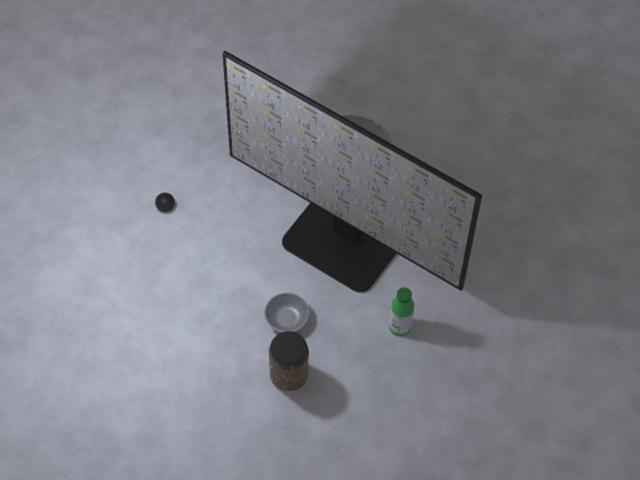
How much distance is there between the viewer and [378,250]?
10.175 ft

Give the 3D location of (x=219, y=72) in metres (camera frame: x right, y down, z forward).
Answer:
(-0.229, -0.382, 3.345)

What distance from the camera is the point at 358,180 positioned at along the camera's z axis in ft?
9.422

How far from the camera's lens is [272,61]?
3362mm

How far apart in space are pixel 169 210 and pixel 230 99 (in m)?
0.329

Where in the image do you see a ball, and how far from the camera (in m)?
(165, 202), 3.120 m

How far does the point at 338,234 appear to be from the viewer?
122.75 inches

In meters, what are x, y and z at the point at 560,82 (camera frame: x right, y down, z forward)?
(0.548, -0.359, 3.343)

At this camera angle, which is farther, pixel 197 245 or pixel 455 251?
pixel 197 245

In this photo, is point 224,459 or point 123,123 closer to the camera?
point 224,459

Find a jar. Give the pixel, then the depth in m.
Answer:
(288, 361), 2.840 m

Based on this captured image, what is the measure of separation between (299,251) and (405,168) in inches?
17.55

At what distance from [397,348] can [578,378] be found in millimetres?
370

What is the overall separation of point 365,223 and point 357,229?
4.6 cm

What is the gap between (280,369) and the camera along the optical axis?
9.379ft

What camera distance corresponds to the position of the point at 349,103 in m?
3.306

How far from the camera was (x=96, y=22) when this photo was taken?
341.3 cm

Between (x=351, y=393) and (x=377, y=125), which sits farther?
(x=377, y=125)

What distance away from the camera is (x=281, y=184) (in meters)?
3.079
